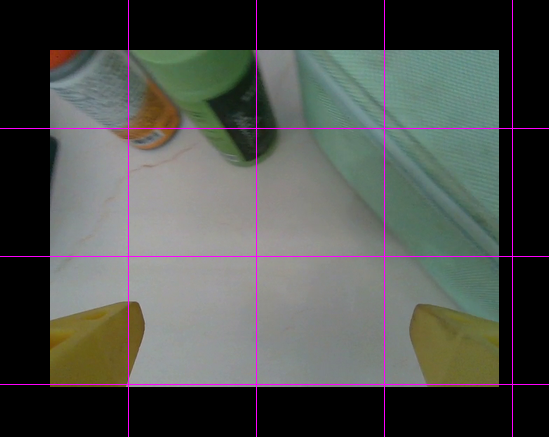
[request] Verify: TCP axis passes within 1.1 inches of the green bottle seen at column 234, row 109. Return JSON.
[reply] {"result": false}
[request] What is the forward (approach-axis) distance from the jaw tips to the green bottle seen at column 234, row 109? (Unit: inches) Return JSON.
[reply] {"result_in": 3.1}
